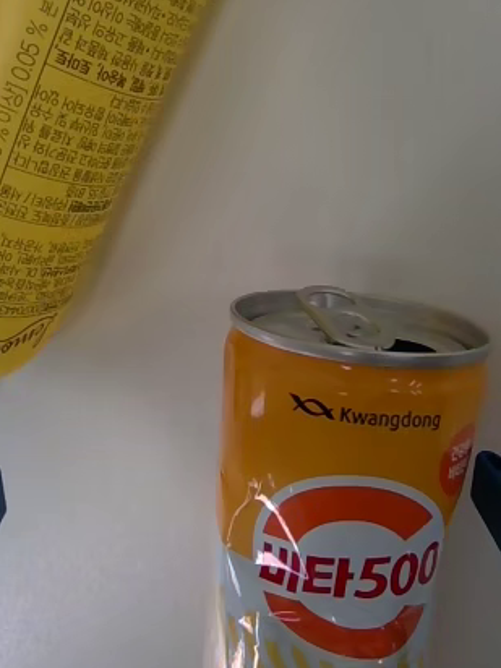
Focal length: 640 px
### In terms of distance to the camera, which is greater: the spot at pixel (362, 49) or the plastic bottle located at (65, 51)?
the spot at pixel (362, 49)

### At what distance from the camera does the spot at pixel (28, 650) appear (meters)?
0.239 m

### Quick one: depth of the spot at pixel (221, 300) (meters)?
0.173 m

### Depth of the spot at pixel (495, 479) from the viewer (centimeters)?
13.4 cm

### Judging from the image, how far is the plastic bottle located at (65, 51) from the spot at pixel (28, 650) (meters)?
0.214 m

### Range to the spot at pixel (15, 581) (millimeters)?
234 mm

